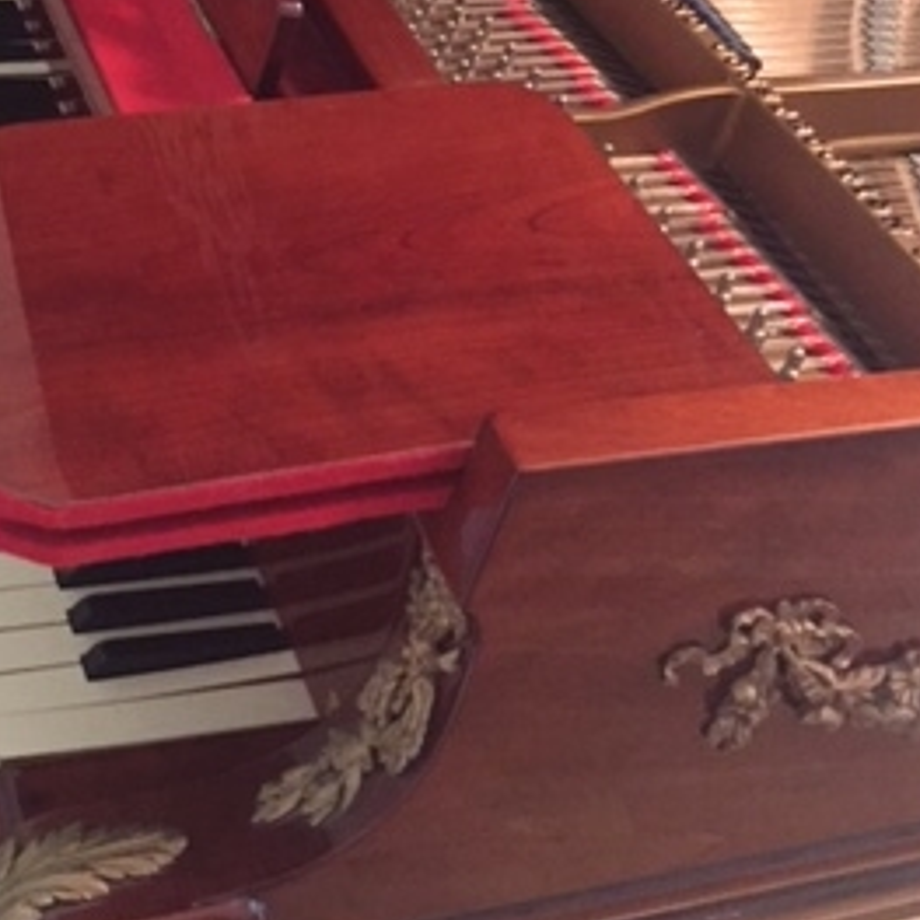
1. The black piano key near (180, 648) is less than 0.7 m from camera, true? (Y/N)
N.
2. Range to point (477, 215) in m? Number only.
1.28
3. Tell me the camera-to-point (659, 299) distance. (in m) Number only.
1.27
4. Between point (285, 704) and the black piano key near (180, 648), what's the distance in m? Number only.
0.06
